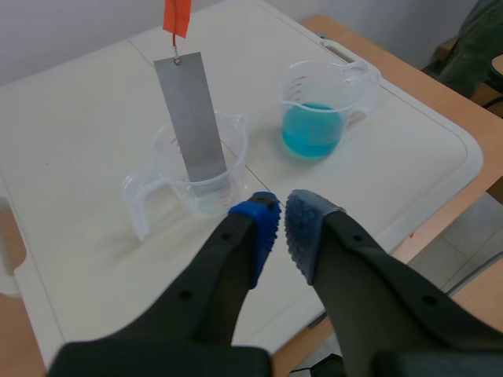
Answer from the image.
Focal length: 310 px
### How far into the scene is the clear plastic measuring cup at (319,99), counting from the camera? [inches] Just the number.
16.2

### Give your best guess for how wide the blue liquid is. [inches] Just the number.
2.8

